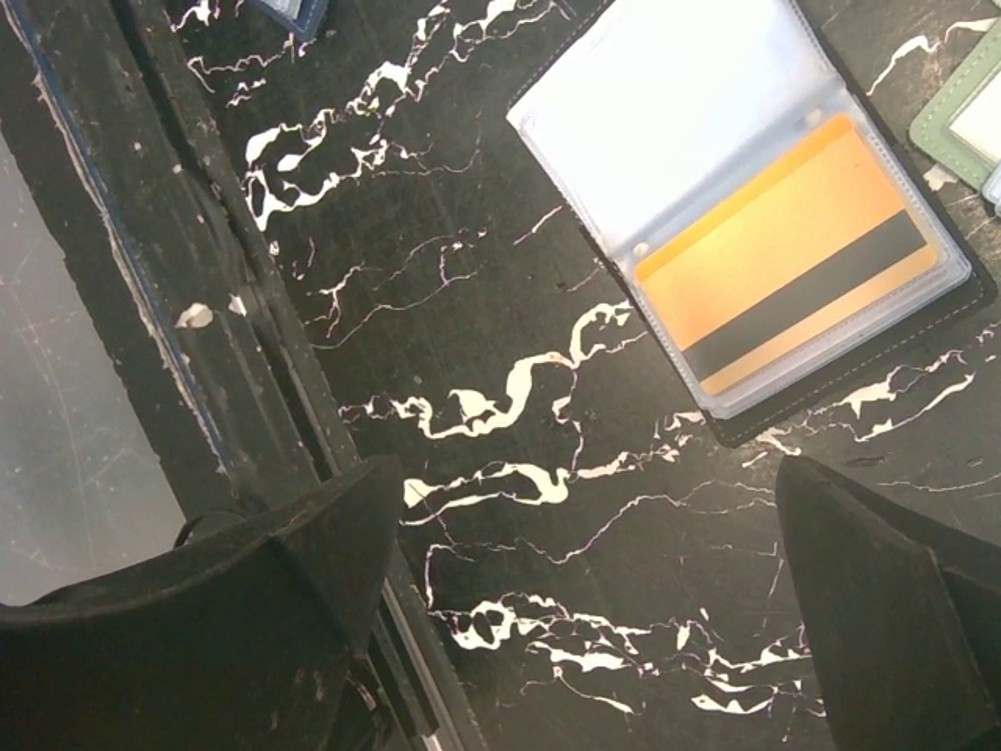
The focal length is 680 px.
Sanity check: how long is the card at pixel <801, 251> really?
8.7 cm

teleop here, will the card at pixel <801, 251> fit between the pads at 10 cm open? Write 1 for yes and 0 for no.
1

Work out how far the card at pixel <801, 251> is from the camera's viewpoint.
21.9 cm

